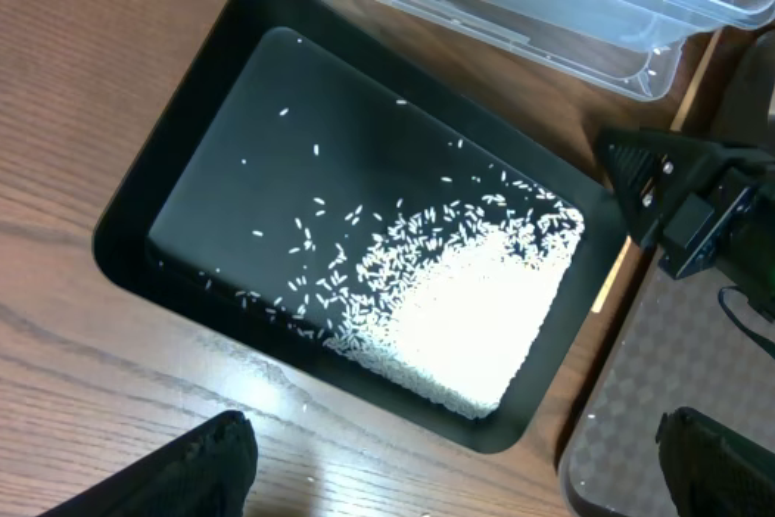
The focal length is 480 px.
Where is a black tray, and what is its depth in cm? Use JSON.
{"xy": [338, 61], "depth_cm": 30.5}
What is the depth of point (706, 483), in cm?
7.4
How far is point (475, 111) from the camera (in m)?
0.323
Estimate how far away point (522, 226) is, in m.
0.338
